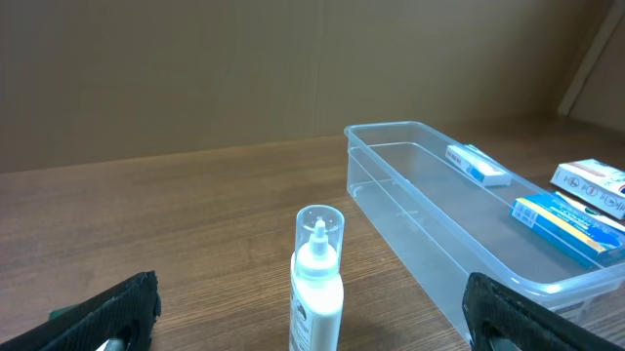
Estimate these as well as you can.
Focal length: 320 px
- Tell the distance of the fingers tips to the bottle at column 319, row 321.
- Around 0.104 m.
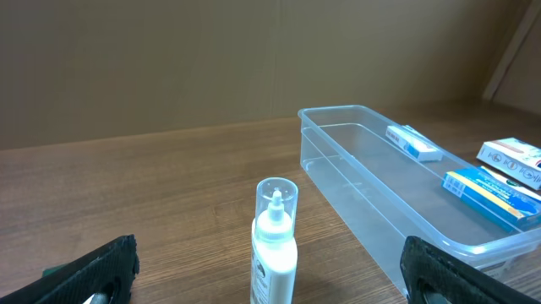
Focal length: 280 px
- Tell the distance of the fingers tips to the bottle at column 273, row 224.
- Around 0.093 m.
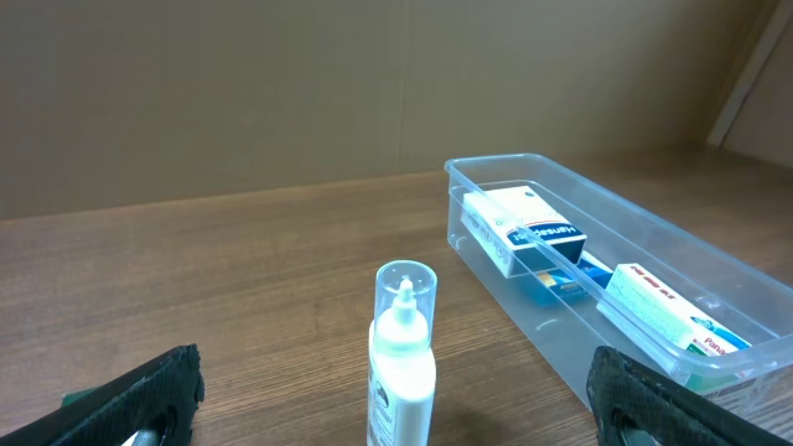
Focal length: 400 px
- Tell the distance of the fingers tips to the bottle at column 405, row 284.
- Around 0.094 m.
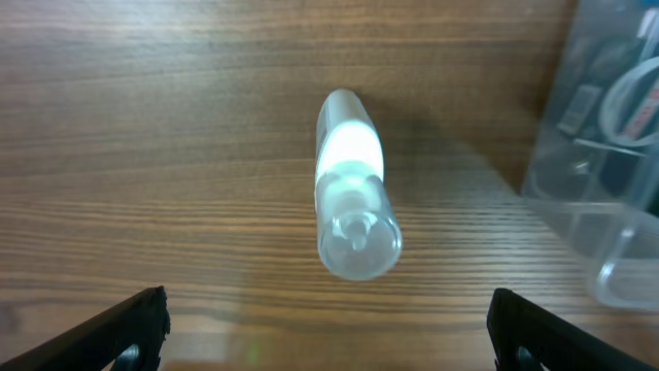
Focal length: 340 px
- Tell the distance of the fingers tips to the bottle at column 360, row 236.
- Around 0.028 m.
